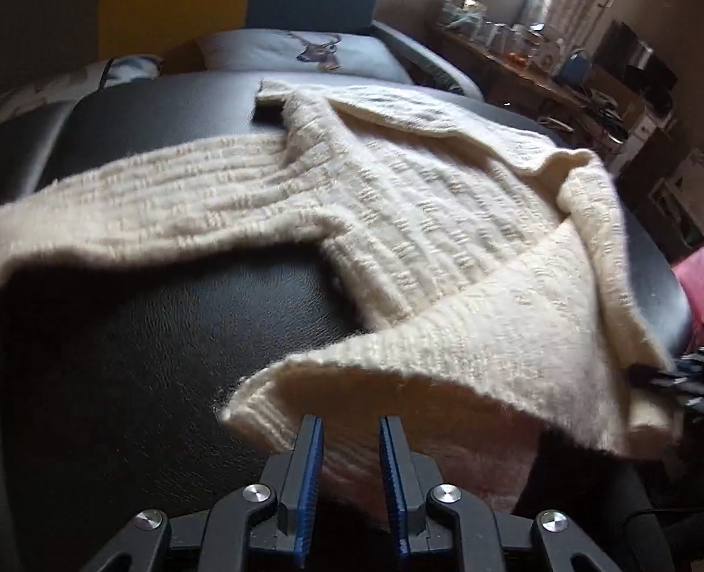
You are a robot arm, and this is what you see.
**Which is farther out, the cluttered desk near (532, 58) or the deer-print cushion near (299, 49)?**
the cluttered desk

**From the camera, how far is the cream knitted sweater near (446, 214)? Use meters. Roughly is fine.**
about 0.28 m

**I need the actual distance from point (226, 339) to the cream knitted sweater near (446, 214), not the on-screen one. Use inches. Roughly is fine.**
about 8 in

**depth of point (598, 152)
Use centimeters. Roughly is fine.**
about 145 cm

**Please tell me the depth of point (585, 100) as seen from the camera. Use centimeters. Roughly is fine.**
about 125 cm

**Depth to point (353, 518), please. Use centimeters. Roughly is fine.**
about 15 cm

